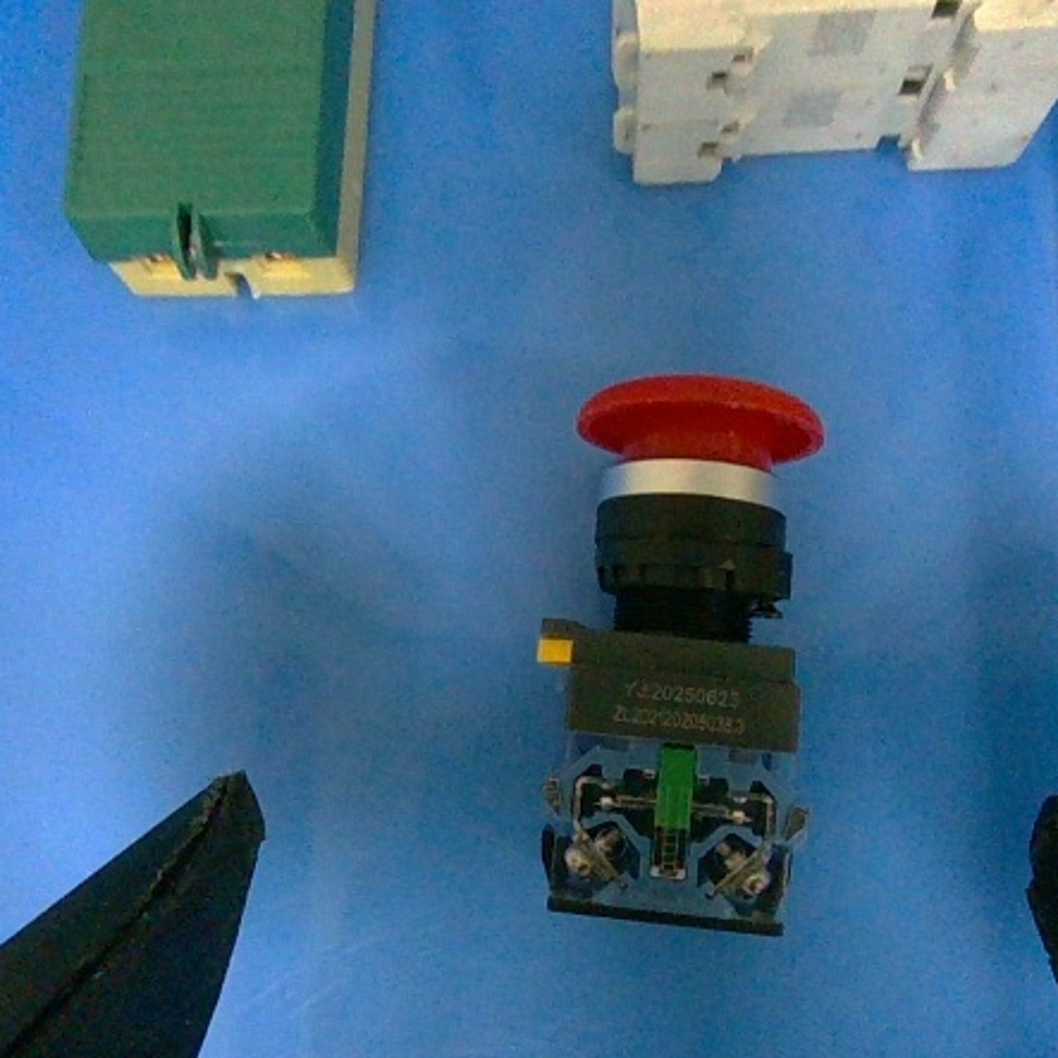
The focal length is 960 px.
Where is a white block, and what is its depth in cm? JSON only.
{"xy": [853, 84], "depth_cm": 16.0}
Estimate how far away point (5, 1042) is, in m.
0.064
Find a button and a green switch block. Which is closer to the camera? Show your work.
Button: at (686, 646), depth ≈ 13.1 cm
Green switch block: at (220, 144), depth ≈ 15.6 cm
Compare the depths: 13.1 < 15.6
Answer: button
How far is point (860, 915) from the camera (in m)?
0.153
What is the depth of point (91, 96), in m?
0.158
